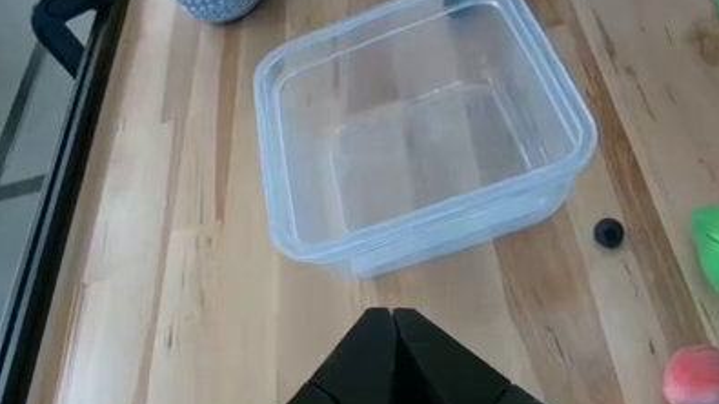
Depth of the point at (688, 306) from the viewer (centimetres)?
28.0 cm
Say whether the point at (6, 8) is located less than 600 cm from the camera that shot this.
yes
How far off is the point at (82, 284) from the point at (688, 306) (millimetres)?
381 mm
